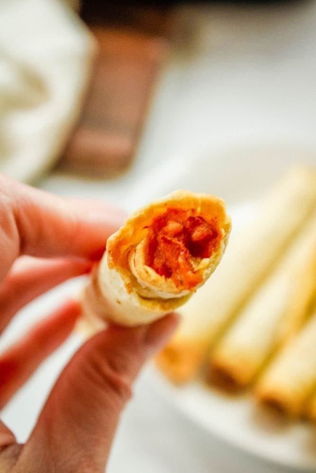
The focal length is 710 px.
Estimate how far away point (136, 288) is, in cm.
22.5
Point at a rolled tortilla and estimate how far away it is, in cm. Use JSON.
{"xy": [158, 258], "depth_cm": 21.3}
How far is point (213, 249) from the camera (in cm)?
20.9
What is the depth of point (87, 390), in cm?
27.3
